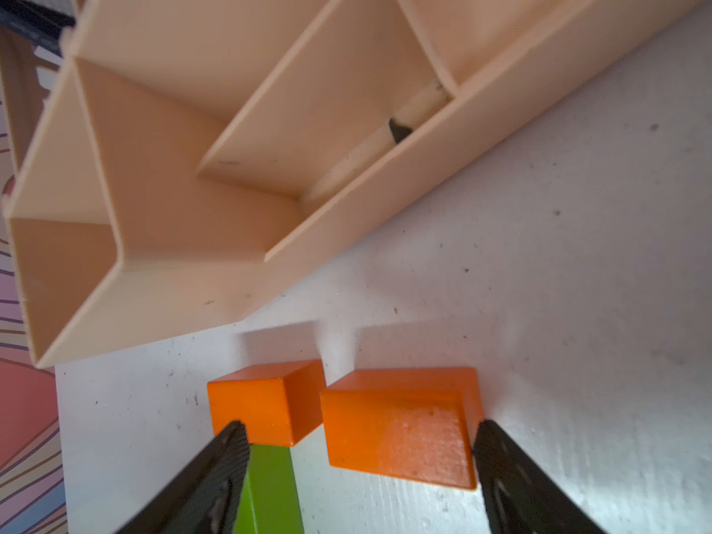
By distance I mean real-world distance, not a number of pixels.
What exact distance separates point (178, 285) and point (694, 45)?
17.8cm

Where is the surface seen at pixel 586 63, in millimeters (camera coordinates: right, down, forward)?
(69, -56, 86)

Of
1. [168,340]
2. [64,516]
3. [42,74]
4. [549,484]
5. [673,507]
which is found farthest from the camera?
[64,516]

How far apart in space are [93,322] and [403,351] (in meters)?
0.117

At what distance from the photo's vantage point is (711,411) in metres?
0.088

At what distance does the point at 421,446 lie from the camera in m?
0.106

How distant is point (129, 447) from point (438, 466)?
12.32 inches

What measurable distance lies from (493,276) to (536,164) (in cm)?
4.2

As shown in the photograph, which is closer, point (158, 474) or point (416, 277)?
point (416, 277)

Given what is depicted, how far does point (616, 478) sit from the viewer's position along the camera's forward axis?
0.327 ft

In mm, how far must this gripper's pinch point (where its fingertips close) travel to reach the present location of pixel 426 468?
29

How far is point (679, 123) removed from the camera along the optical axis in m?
0.090

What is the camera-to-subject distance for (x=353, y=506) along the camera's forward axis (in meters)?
0.156

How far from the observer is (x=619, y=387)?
0.099 m

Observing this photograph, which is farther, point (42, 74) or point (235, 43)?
point (42, 74)

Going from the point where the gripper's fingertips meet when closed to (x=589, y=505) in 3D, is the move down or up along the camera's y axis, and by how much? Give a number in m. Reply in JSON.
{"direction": "down", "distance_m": 0.029}

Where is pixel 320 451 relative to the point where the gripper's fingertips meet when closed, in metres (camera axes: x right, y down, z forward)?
(-0.023, 0.045, 0.071)

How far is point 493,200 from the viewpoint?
0.118m

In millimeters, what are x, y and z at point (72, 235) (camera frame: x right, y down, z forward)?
(-132, -14, 143)

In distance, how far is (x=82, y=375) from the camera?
34.1cm

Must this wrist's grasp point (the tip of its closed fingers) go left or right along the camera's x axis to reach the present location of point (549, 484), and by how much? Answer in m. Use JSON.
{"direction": "right", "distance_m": 0.040}

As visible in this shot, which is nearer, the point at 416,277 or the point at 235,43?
the point at 235,43

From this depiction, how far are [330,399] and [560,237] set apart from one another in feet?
0.353

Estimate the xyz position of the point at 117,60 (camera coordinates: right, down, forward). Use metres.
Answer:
(-0.073, -0.059, 0.094)

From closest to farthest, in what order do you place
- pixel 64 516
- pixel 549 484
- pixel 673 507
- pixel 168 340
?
pixel 549 484
pixel 673 507
pixel 168 340
pixel 64 516

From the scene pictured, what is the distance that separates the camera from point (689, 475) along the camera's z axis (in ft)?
0.296

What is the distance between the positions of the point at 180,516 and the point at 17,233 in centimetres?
13.8
